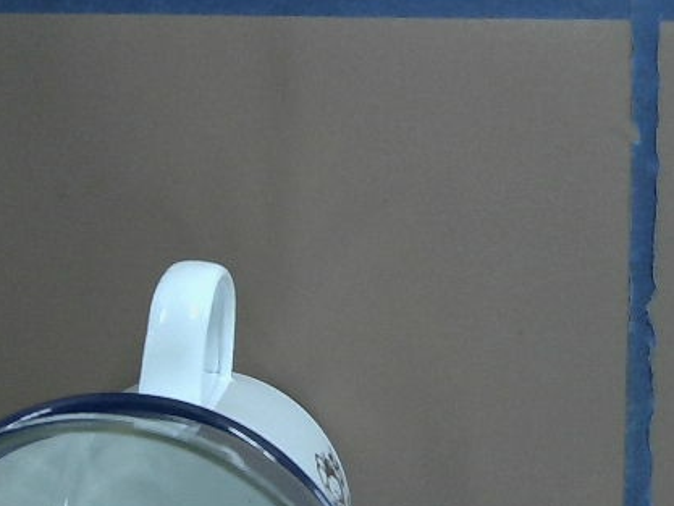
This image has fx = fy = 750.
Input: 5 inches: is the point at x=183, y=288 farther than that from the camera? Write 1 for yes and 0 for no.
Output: 1
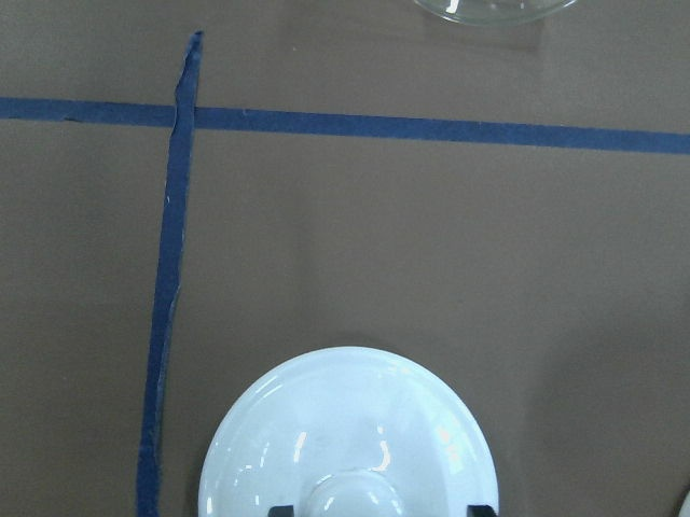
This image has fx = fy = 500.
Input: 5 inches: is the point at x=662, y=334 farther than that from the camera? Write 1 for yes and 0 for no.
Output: 1
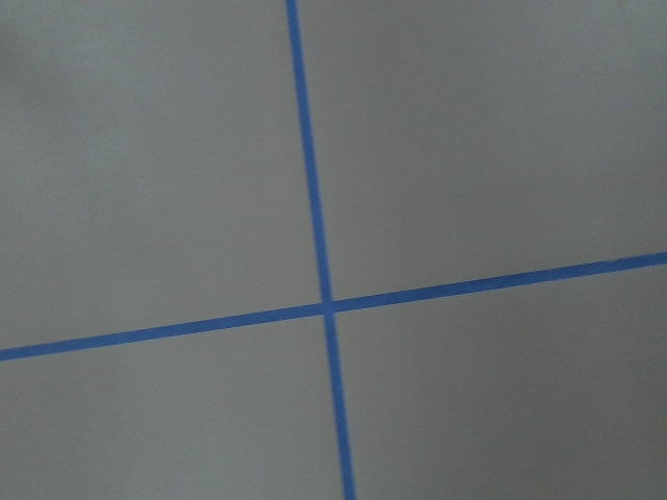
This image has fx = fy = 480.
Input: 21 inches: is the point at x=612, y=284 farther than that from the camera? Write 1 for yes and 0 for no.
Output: 0
